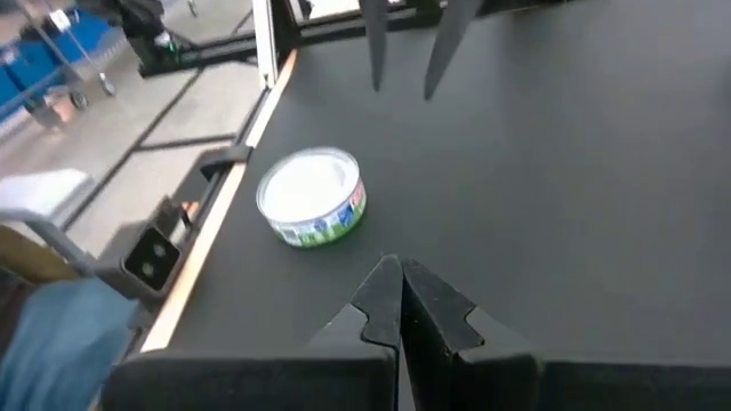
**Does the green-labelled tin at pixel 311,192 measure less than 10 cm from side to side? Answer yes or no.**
yes

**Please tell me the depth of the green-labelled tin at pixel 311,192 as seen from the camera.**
About 0.288 m.

